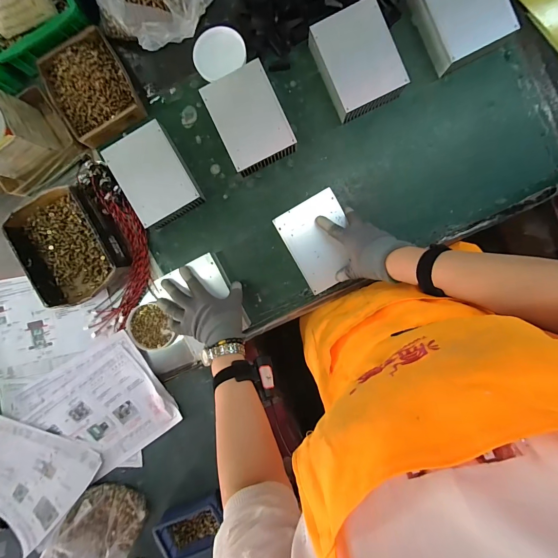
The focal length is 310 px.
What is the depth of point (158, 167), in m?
0.573
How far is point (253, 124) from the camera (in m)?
0.550
